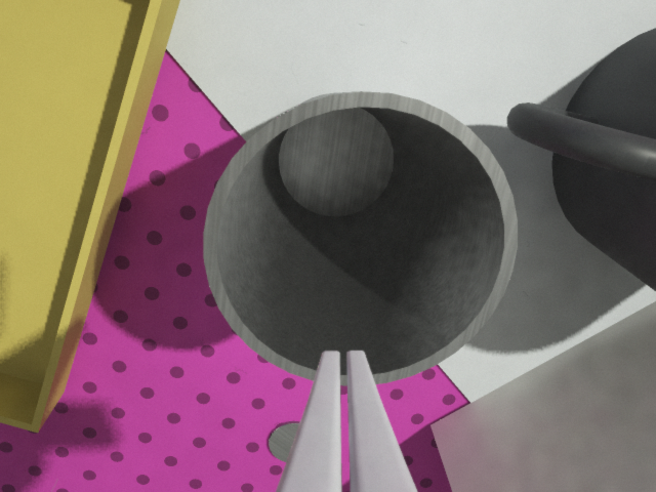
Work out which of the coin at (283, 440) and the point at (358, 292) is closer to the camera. the point at (358, 292)
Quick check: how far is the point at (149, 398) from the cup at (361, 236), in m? 0.125 metres
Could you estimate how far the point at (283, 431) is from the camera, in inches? 10.1 inches
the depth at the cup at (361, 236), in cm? 19.9 centimetres
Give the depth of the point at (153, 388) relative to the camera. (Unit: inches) 9.8 inches
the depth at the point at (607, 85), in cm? 19.1 centimetres
